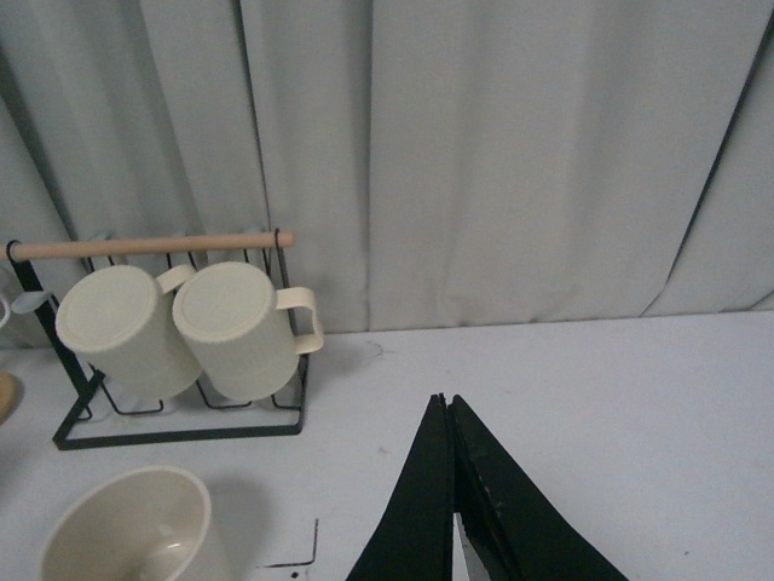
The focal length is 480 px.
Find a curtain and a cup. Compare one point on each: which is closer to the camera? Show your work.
Curtain: pixel (520, 159), depth ≈ 44.1 cm
Cup: pixel (127, 527), depth ≈ 32.1 cm
Depths: 32.1 < 44.1
Answer: cup
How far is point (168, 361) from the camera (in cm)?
37.9
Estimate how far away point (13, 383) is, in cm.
50.4
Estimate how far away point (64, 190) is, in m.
0.447
